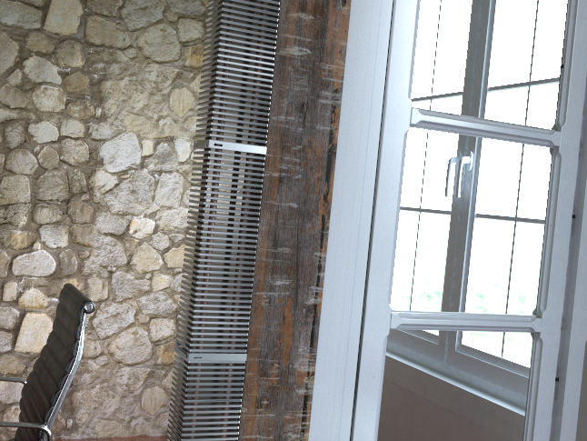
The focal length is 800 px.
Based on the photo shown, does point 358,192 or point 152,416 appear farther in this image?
point 152,416

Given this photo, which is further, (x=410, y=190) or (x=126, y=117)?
(x=126, y=117)

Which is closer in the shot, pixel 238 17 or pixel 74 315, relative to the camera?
pixel 238 17

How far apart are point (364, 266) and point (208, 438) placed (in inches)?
18.0

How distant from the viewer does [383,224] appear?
166cm

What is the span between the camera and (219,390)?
153 cm

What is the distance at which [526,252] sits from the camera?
183 centimetres

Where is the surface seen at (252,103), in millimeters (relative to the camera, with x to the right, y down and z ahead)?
(-78, -223, 1536)

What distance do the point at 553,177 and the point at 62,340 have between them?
1.67 meters

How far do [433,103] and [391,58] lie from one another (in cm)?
14

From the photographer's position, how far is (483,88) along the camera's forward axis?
5.76 ft

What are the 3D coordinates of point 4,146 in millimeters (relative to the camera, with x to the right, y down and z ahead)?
(-1470, -376, 4171)

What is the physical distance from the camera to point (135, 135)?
441 centimetres

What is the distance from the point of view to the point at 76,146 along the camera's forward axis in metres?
4.30

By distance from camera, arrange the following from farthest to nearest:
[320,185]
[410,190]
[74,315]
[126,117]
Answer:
[126,117]
[74,315]
[410,190]
[320,185]

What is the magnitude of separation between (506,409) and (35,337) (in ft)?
10.1

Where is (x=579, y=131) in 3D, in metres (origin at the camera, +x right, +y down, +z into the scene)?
(0.67, -0.21, 1.85)

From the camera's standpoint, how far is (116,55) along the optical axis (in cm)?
435

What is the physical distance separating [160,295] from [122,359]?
400 millimetres

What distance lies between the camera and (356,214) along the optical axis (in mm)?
1641

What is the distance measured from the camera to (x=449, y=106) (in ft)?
5.66

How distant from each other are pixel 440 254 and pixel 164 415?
3188 mm

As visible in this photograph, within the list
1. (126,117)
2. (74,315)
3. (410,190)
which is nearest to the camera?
(410,190)
